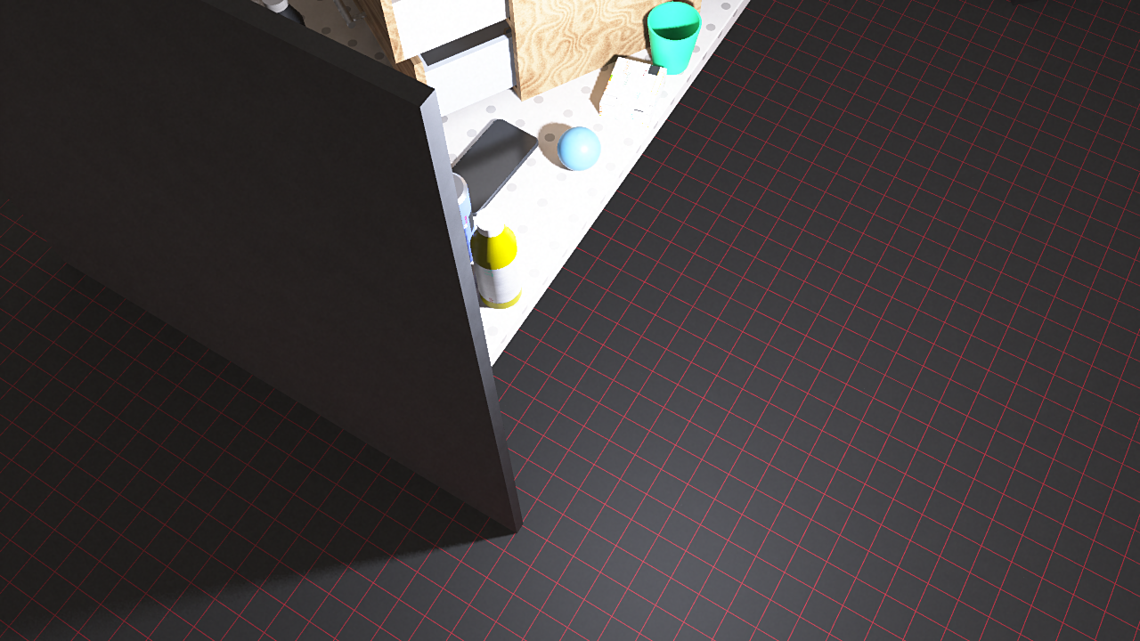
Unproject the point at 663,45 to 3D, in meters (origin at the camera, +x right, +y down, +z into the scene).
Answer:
(0.122, -0.361, 1.332)

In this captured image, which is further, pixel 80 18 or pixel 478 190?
pixel 478 190

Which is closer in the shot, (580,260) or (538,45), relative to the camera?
(538,45)

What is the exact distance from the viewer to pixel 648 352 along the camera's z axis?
1900 mm

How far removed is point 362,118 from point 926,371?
1367 mm

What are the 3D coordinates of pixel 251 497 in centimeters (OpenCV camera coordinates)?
(-56.0, 31.1, 178.1)

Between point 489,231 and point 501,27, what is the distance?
0.452m

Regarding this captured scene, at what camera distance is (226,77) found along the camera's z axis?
89.1 centimetres

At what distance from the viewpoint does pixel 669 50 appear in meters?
1.336

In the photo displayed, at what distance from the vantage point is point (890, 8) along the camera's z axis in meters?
2.292

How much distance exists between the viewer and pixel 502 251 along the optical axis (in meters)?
1.121

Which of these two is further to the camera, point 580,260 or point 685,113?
point 685,113

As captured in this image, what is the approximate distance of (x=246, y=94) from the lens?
2.948 feet

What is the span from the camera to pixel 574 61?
136.0 centimetres

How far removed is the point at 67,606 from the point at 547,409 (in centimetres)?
87.6

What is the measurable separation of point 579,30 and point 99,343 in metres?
1.175

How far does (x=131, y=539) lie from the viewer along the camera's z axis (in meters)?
1.749
